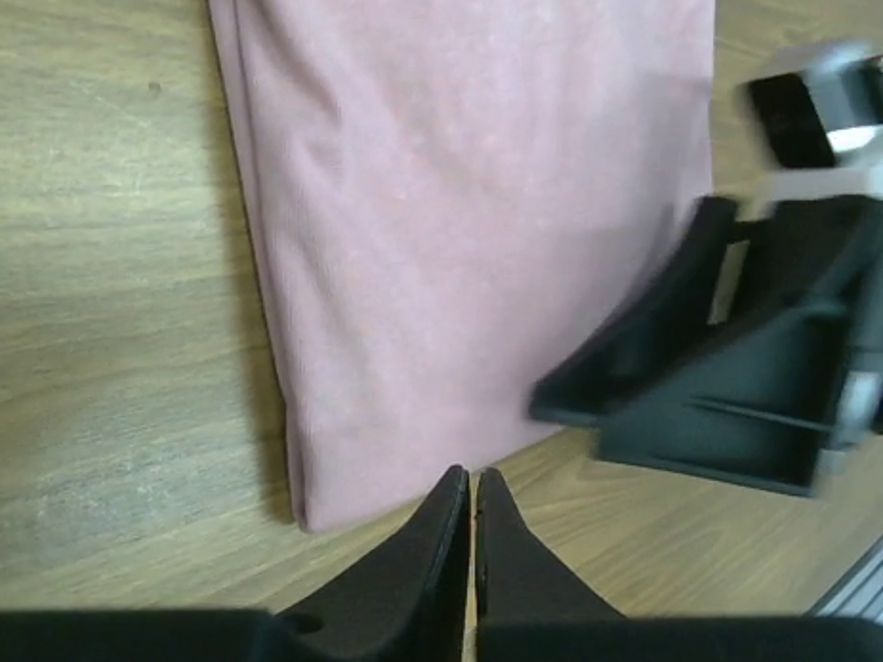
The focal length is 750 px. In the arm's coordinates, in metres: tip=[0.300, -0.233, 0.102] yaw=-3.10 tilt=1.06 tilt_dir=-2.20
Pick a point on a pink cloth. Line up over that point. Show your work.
Pink cloth: pixel (470, 105)
Spot straight below the gripper: (244, 433)
Gap right in the picture ≈ 0.079 m
Gap up in the picture ≈ 0.100 m
Picture right, in the arm's axes = (cos(yaw), sin(yaw)) = (cos(-3.10), sin(-3.10)) = (-0.999, -0.042)
Picture up, in the arm's axes = (-sin(yaw), cos(yaw)) = (0.042, -0.999)
Move = gap right × picture right + gap up × picture up = 0.079 × (-0.999, -0.042) + 0.100 × (0.042, -0.999) = (-0.075, -0.103) m
Target = tip + move = (0.300, -0.233) + (-0.075, -0.103) = (0.225, -0.336) m
Distance to move = √((-0.075)² + (-0.103)²) = 0.127 m
Lined up already (within 0.02 m)? 0.127 ≥ 0.02, so no
